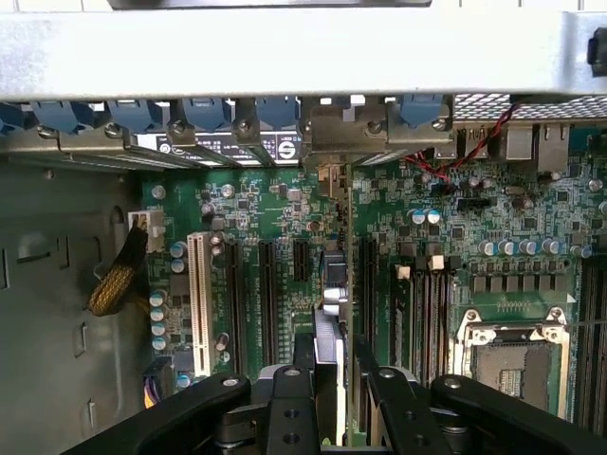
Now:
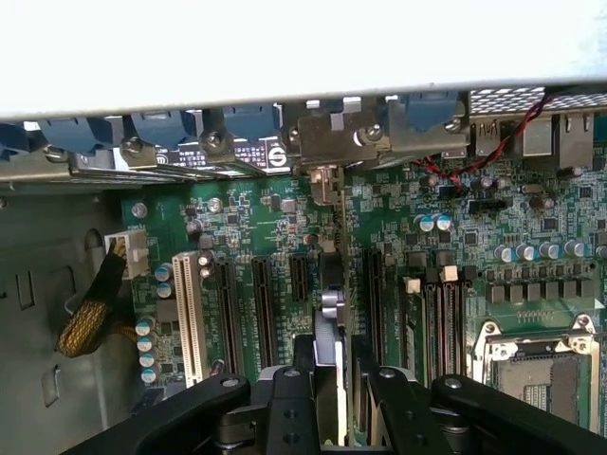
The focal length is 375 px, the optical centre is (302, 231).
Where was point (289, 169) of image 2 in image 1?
[297, 161]
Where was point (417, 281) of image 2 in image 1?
[407, 268]
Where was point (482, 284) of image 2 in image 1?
[466, 275]
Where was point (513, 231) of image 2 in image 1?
[496, 228]
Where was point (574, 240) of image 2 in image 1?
[550, 239]
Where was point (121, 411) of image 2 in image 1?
[133, 374]
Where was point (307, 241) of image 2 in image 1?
[310, 227]
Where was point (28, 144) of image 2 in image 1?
[94, 121]
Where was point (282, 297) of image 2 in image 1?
[284, 278]
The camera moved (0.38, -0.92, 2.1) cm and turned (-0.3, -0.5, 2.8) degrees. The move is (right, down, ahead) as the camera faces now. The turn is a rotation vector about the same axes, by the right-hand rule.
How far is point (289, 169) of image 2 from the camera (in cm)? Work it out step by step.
Same point in image 1: (297, 161)
Lens distortion: small
Corrected for the turn = (297, 161) rotated by (0.3, 0.5, -2.8) degrees = (297, 159)
Parallax in y = 159 - 169 = -10 px
Pixels from centre = 159 - 231 = -72 px
Depth = (focal length * move down - pixels from centre * move ahead) / parallax = (375 * (-0.92) - (-72) * 2.1) / (-10) = (-345 - (-151.2)) / (-10) = -193.8 / (-10) = 19.4 cm
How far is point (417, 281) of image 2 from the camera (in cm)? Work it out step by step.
Same point in image 1: (407, 268)
Lens distortion: small
Corrected for the turn = (407, 268) rotated by (0.3, 0.5, -2.8) degrees = (412, 261)
Parallax in y = 261 - 281 = -20 px
Pixels from centre = 261 - 231 = 30 px
Depth = (focal length * move down - pixels from centre * move ahead) / parallax = (375 * (-0.92) - 30 * 2.1) / (-20) = (-345 - 63) / (-20) = -408 / (-20) = 20.4 cm
